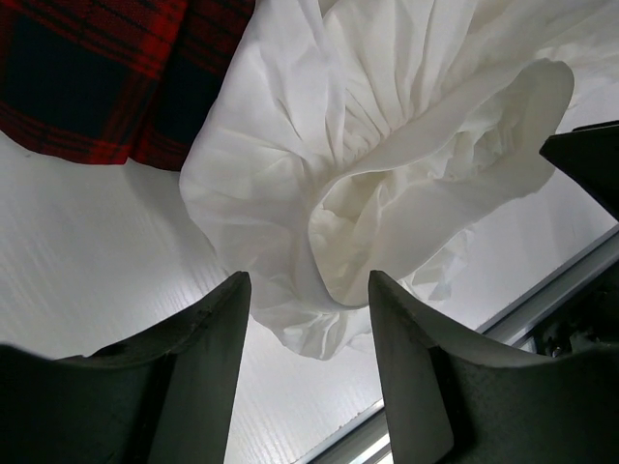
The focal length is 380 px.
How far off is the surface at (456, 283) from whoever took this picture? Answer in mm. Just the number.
335
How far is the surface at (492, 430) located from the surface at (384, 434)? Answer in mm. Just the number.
302
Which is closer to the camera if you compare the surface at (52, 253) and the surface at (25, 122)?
surface at (25, 122)
